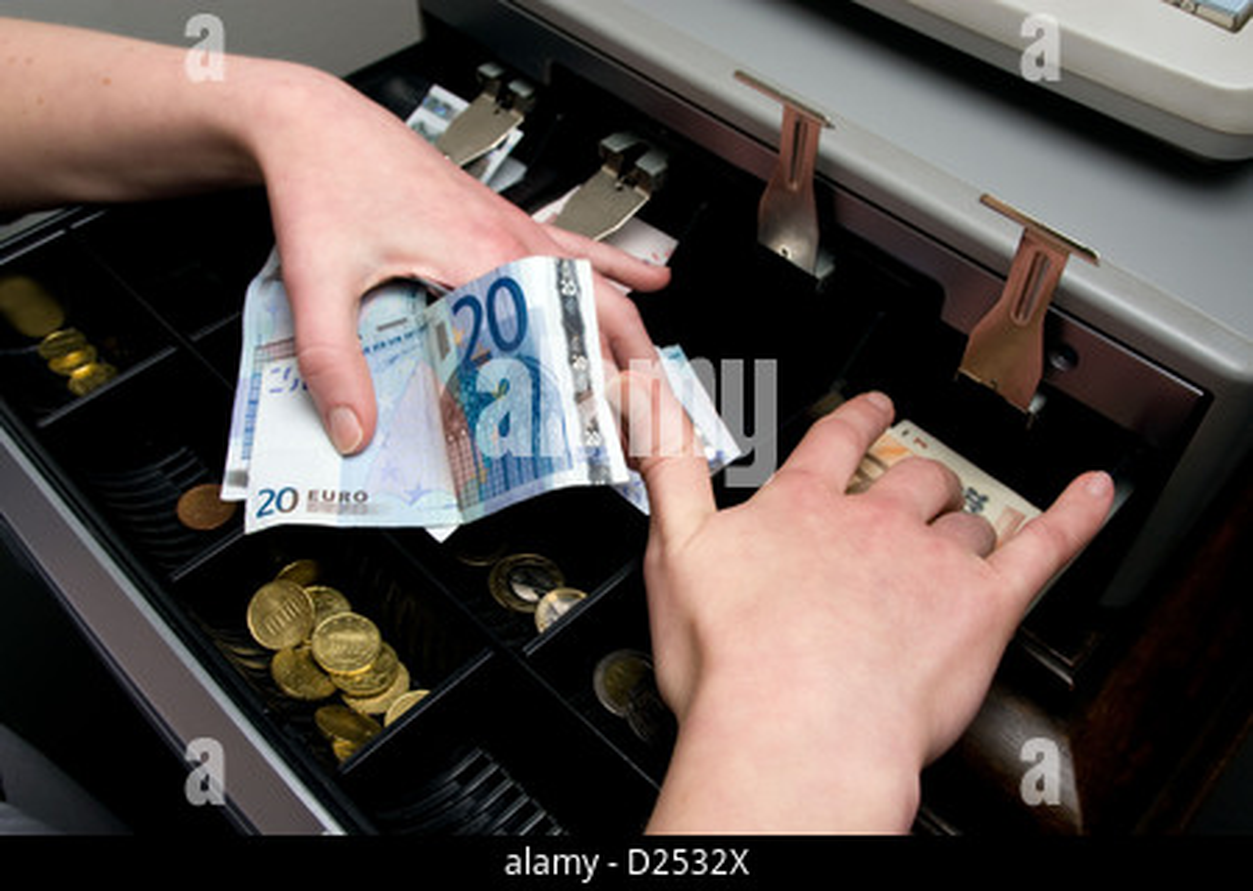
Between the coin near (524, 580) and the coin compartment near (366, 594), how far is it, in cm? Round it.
5
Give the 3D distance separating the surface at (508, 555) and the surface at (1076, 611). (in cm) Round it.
18
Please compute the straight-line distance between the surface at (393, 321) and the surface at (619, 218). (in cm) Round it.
9
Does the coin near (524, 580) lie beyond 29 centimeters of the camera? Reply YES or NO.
YES
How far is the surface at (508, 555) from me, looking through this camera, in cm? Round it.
54
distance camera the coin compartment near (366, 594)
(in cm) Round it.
54
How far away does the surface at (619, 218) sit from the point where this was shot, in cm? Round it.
55
